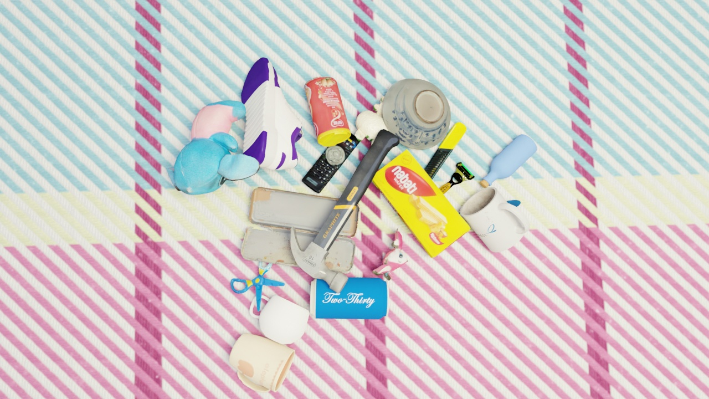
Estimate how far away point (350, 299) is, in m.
0.932
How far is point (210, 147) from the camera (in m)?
0.891
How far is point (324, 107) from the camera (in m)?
0.966
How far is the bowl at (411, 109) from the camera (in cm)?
100.0
